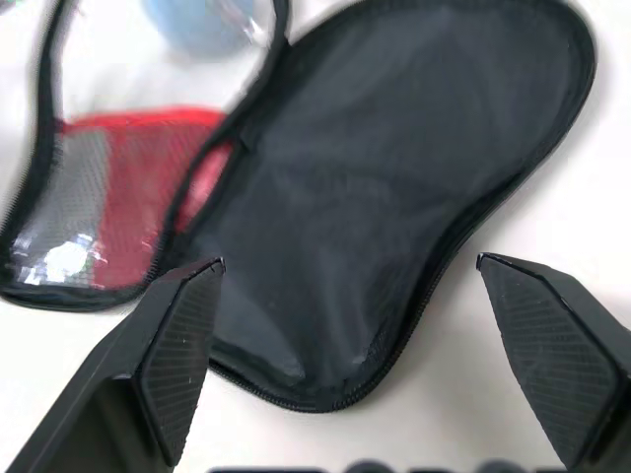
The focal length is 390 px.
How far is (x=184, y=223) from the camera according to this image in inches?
7.49

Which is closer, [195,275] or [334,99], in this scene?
[195,275]

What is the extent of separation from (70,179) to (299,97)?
0.15m

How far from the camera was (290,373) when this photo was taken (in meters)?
0.14

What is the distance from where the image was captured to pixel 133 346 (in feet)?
0.20

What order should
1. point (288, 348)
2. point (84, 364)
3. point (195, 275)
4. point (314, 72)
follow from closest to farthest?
point (84, 364) < point (195, 275) < point (288, 348) < point (314, 72)

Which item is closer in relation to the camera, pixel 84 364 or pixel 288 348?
pixel 84 364

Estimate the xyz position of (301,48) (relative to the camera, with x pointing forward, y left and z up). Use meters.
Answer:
(0.213, 0.005, 0.104)

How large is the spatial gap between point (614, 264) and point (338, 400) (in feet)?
0.32

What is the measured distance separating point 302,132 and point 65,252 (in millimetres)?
143

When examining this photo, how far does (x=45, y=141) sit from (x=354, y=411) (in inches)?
9.60

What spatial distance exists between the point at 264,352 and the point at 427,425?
60mm

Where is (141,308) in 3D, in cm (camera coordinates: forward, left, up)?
(7.1, 3.1, -1.3)

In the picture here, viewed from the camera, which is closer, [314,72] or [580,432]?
[580,432]

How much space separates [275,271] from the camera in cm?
16.0

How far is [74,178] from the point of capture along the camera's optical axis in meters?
0.23

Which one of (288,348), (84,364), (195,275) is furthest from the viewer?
(288,348)

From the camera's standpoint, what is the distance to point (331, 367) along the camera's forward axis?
131 millimetres

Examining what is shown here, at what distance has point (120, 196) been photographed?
215 mm

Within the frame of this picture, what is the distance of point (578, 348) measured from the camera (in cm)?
6.5

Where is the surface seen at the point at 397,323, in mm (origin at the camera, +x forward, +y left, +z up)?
(129, -29, -29)

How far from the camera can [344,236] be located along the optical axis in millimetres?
154

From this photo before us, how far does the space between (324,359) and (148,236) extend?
0.12 meters
